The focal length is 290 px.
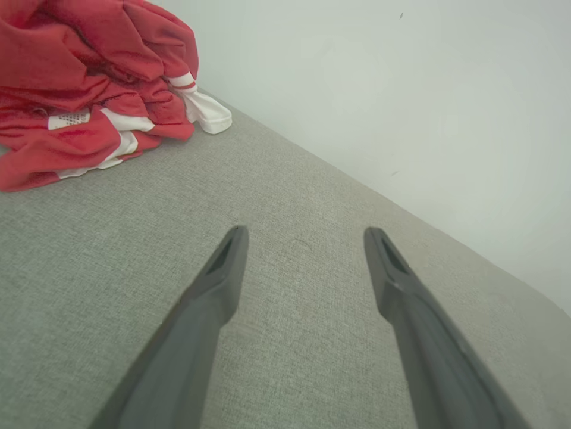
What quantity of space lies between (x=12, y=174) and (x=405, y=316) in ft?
0.757

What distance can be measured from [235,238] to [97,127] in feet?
0.580

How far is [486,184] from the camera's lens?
643 millimetres

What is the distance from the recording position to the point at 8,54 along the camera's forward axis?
15.8cm

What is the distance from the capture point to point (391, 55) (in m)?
0.528

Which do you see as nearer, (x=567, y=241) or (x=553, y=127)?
(x=553, y=127)

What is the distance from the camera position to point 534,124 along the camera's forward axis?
0.562 meters

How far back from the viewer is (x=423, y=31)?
0.501 meters

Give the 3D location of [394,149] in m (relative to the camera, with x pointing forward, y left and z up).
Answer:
(0.626, -0.236, 0.141)

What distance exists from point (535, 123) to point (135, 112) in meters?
0.716

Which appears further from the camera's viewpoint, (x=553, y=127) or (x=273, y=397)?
(x=553, y=127)

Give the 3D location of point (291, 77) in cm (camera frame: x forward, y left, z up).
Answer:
(57.1, -1.2, 27.1)

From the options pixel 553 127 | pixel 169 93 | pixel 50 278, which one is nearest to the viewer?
pixel 50 278

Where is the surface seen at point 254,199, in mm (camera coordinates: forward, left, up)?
(283, 30, 15)

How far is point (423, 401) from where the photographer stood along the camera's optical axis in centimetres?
6.4

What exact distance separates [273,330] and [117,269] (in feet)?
0.352

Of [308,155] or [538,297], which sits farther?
[538,297]

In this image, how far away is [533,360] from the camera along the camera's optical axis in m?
0.324

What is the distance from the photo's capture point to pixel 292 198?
12.41 inches

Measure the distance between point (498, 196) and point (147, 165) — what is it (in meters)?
0.734

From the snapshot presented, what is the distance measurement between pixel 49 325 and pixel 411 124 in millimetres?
633

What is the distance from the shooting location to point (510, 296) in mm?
426

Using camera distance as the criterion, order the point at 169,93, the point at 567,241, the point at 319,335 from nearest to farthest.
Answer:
the point at 319,335 → the point at 169,93 → the point at 567,241
